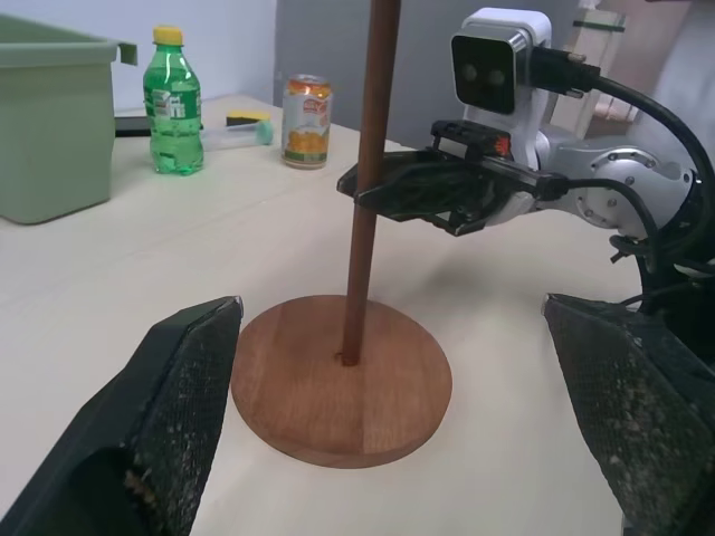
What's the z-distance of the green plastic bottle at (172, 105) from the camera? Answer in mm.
474 millimeters
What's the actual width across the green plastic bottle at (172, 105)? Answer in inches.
2.3 inches
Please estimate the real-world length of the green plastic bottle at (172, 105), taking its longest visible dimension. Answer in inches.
6.0 inches
